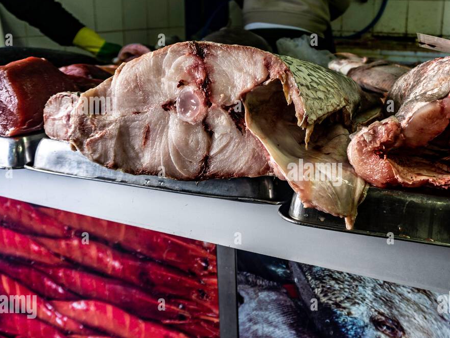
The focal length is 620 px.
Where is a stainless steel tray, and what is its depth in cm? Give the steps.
Location: (208, 188)
Endpoints: (25, 166), (291, 197)
Span in the image = √((291 − 25)² + (197 − 166)²) = 268 px
True span ≈ 32.6 cm
Distance = focal length × true span / span in the image = 620 × 32.6 / 268 = 75.4 cm
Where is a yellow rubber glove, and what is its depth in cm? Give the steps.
Location: (95, 44)
Endpoints: (76, 34), (116, 54)
Span in the image = √((116 − 76)² + (54 − 34)²) = 45 px
True span ≈ 13.0 cm
Distance = focal length × true span / span in the image = 620 × 13.0 / 45 = 179.1 cm
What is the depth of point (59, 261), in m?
1.006
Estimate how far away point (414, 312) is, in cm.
80.9
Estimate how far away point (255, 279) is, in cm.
87.1
